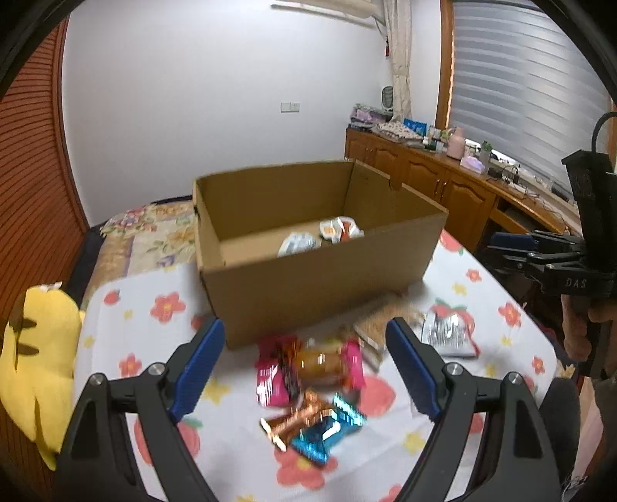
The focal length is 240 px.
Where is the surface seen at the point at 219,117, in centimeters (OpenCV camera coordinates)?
(-69.7, -110.1, 156.5)

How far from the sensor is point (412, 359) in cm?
8.1

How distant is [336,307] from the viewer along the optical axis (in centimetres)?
27.5

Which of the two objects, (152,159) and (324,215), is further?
(152,159)

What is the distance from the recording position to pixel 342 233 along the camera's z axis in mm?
416

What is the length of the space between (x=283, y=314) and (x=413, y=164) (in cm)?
165.3

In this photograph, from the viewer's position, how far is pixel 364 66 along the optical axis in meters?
1.712

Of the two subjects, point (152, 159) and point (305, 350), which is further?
point (152, 159)

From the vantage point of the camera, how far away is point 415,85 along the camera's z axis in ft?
5.055

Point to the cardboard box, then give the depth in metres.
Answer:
(319, 285), 0.233 metres

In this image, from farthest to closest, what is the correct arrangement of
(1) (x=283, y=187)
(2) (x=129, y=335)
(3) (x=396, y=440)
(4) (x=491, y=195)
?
(4) (x=491, y=195) > (1) (x=283, y=187) > (2) (x=129, y=335) > (3) (x=396, y=440)

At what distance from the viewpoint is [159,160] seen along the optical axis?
1533 mm

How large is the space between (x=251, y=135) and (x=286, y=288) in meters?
1.930

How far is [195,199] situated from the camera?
0.266 metres

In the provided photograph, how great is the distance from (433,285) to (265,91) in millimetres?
1946

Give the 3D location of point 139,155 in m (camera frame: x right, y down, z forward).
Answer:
(-1.333, -0.804, 1.419)

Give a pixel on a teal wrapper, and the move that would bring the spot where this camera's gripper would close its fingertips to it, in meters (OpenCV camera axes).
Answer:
(328, 434), offset (0.019, 0.120, 0.032)

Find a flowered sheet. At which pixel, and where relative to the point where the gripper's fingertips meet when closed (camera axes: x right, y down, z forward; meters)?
(127, 320), offset (-0.251, 0.056, 0.123)

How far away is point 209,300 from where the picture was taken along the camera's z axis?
0.186 m

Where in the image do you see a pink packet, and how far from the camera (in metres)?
(272, 380), 0.218 metres

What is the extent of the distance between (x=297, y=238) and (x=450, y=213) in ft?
4.417
